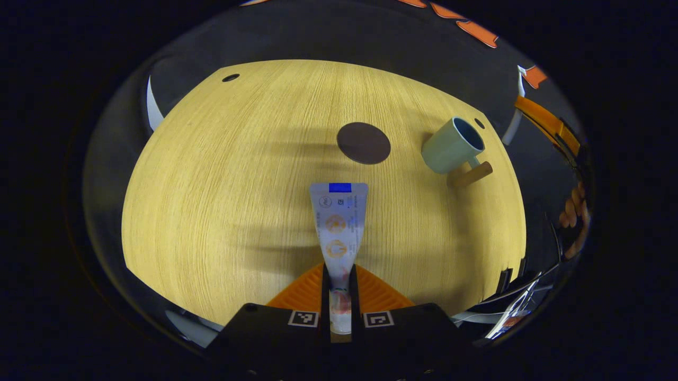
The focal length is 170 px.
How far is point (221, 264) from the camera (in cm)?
17.3
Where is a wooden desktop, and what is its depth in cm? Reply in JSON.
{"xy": [222, 201], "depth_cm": 20.7}
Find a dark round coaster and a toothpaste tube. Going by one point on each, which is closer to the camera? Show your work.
Dark round coaster: at (363, 143), depth ≈ 28.0 cm
Toothpaste tube: at (339, 227), depth ≈ 12.6 cm
Comparison: 12.6 < 28.0
Closer to the camera: toothpaste tube
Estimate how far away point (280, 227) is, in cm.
21.0
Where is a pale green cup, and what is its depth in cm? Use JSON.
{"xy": [453, 145], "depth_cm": 22.2}
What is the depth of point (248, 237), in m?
0.196
